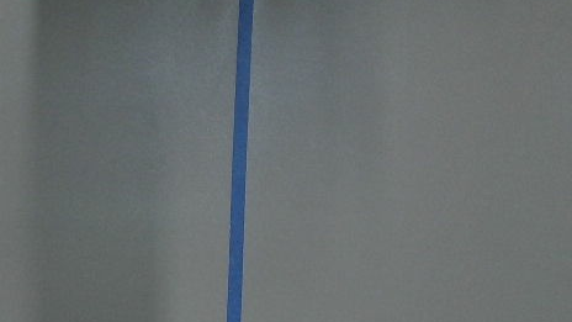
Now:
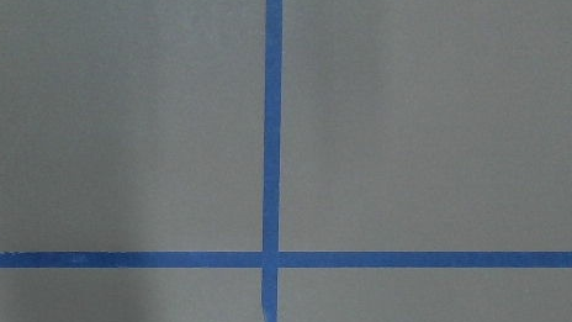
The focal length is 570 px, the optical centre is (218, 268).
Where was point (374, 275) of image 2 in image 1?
out of view
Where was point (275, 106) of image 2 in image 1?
[236, 315]
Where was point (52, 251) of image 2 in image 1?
out of view
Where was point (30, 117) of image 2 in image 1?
[24, 317]
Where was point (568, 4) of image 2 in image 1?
[486, 239]
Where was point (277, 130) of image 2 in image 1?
out of view
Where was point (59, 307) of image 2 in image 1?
out of view
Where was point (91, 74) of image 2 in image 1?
[79, 283]
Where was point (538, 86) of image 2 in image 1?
[463, 306]
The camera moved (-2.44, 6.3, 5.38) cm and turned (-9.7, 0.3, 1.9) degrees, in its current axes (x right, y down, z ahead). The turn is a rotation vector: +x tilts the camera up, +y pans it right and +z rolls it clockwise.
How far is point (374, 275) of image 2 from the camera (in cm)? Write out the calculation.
Same point in image 1: out of view, so can't triangulate
Depth by eye ~ 36.0 cm
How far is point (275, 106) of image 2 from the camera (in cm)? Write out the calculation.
Same point in image 1: (236, 315)
Lens distortion: small
Without the rotation = (236, 315) rotated by (9.7, -0.3, -1.9) degrees = (233, 218)
Parallax in y = 218 - 106 = 112 px
Pixels from centre = 218 - 268 = -50 px
Depth = (focal length * move down - pixels from centre * move ahead) / parallax = (570 * 6.3 - (-50) * 5.38) / 112 = (3591 - (-269)) / 112 = 3860 / 112 = 34.5 cm
